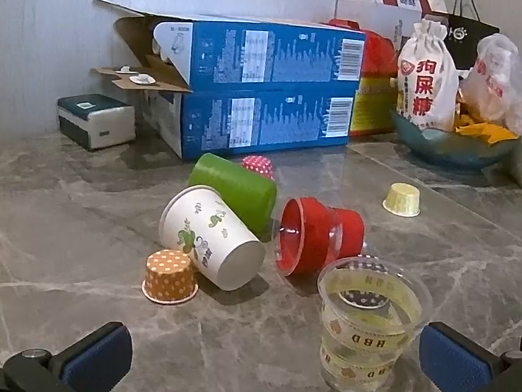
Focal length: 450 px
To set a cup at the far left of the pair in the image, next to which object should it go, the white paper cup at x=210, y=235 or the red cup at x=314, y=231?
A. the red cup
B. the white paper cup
B
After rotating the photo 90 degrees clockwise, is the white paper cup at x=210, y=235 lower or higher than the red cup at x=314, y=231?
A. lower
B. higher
B
